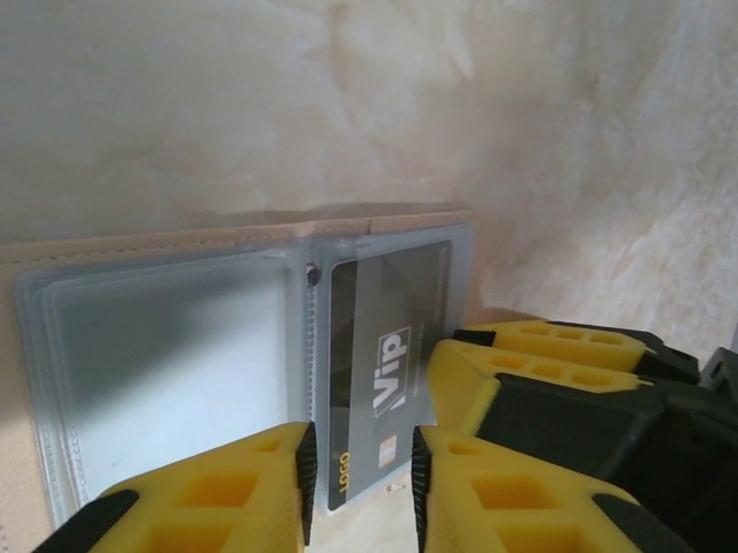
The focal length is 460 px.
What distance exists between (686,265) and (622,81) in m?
0.19

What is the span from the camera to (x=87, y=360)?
102mm

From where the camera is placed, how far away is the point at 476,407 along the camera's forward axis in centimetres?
12.6

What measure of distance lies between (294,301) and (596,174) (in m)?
0.17

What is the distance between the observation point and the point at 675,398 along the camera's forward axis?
0.365 ft

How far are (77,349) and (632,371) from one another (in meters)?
0.15

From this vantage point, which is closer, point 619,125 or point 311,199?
point 311,199

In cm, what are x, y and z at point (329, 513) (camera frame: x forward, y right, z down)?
(15.3, -1.1, 7.9)

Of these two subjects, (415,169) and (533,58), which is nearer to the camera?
(415,169)

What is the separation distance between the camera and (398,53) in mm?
132

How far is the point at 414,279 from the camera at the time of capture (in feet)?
0.49

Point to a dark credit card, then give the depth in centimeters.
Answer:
(386, 346), 14.8 centimeters

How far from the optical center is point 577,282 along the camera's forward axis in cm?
23.5

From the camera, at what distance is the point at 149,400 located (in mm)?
113

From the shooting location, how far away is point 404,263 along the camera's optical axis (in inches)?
5.74

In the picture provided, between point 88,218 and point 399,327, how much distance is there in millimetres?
94

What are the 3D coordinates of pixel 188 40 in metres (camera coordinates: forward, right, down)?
(0.098, -0.038, -0.052)

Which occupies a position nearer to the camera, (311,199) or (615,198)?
(311,199)
